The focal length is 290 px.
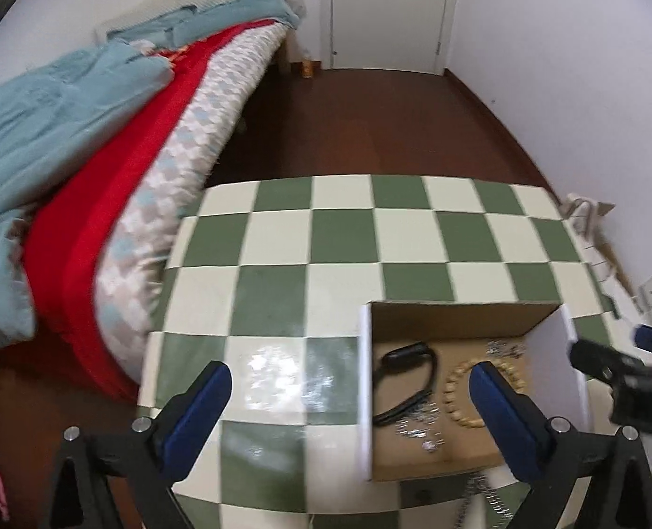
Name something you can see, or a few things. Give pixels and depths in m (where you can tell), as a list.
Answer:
- wooden bead bracelet (456, 415)
- checkered table (347, 237): 0.323 m
- bed (87, 171)
- black band (406, 376)
- silver chain (477, 510)
- shallow cardboard box (460, 322): 0.218 m

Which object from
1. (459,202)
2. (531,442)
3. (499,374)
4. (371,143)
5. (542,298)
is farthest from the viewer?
(371,143)

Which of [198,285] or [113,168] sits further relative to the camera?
[113,168]

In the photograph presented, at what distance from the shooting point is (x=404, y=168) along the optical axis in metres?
1.09

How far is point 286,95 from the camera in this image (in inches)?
60.84

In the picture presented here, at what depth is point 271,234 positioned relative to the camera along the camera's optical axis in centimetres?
33.0

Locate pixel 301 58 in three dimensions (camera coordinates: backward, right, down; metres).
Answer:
(-1.735, -0.209, -1.521)

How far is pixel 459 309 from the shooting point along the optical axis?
7.93 inches

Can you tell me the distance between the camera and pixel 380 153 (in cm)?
115.0

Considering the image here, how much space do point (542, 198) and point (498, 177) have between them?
86.9 centimetres

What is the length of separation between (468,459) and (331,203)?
0.32 meters

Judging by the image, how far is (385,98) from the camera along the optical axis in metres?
1.49

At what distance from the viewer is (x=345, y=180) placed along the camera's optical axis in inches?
14.91

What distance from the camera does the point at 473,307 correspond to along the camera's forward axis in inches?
7.77

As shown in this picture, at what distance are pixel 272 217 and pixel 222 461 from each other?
10.70 inches

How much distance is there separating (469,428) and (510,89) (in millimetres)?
1603

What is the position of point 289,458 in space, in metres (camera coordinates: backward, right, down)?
(-0.199, -0.034, 0.158)

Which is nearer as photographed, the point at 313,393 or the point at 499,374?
the point at 499,374
